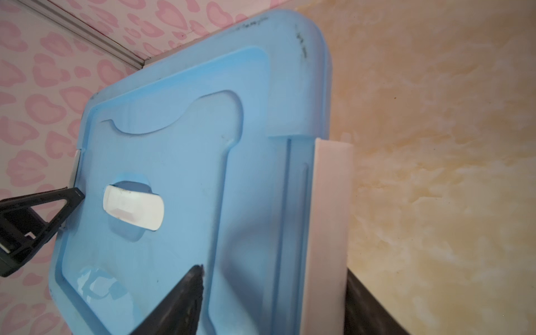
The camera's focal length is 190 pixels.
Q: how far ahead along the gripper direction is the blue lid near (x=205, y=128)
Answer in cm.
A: 5.7 cm more.
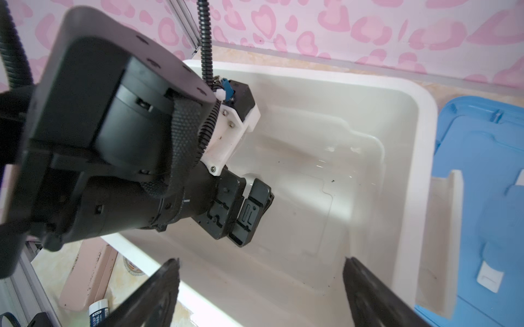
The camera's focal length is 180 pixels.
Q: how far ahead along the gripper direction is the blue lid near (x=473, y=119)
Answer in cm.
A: 22.6 cm more.
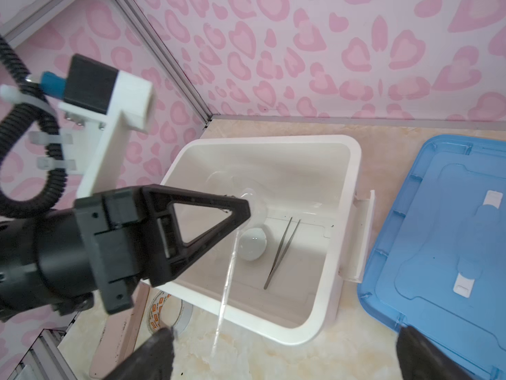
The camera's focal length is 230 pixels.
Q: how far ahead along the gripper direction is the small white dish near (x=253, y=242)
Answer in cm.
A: 32.7 cm more.
